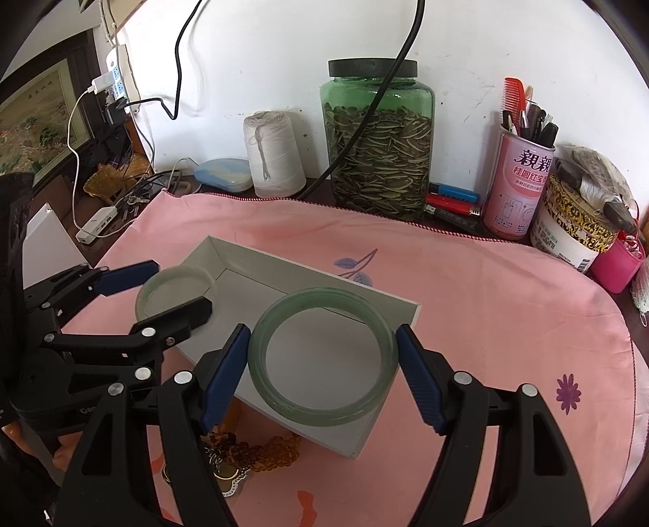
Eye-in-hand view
Not the pixel distance, the real one: how far is the spot at (342, 84) from the spot at (495, 369)? Roughly is fine.
I get 267 mm.
What's the camera's distance to the spot at (342, 84)? Roughly is fine.
It's roughly 183 mm from the lens.
Need depth of the spot at (286, 118) from the camera. Roughly is fine.
About 269 mm.
Is the separation between the spot at (492, 435) and the camera under 50 mm? Reply YES or NO.
NO
How far is the spot at (495, 369) from where the picture was taken? Roughly is fine.
137 mm from the camera.
Please give distance of the spot at (279, 449) from the spot at (491, 139). Roughly is fine.
Around 346 mm, point to point.
How far is the spot at (230, 191) beyond the spot at (491, 139) as seen from the camera? Roughly is fine.
by 149 mm
